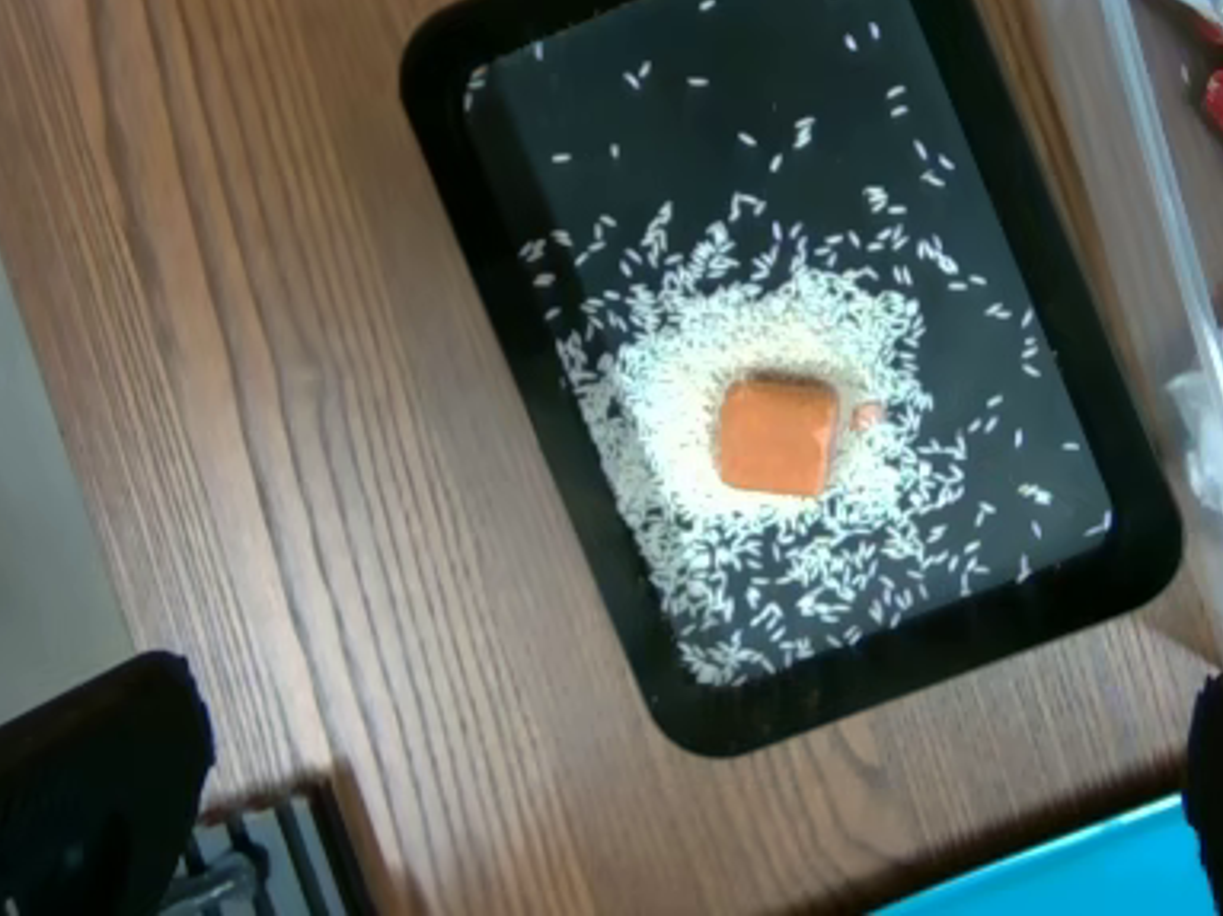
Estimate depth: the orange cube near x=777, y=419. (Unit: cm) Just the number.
35.5

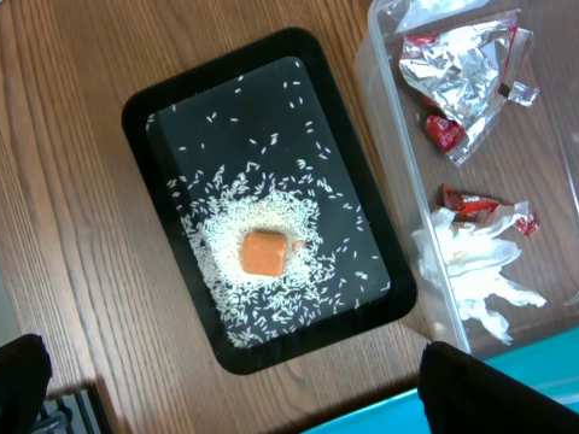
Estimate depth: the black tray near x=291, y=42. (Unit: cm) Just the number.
36.6

